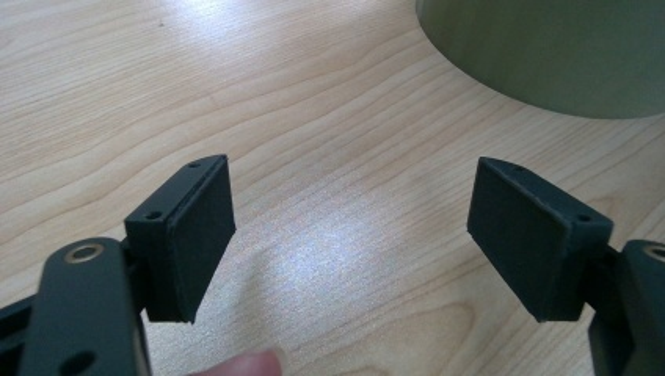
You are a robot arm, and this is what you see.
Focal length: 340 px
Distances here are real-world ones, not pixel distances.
straight-line distance the point at x=276, y=282 to the point at x=87, y=224: 8 cm
closest between the point at x=410, y=256 and the point at x=129, y=160: the point at x=410, y=256
camera-to-point at x=87, y=224 distance: 13 cm
lens-to-point at x=576, y=340 distance: 11 cm
the point at x=276, y=282 z distance from camera: 12 cm
the point at x=74, y=221 distance from viewpoint: 13 cm
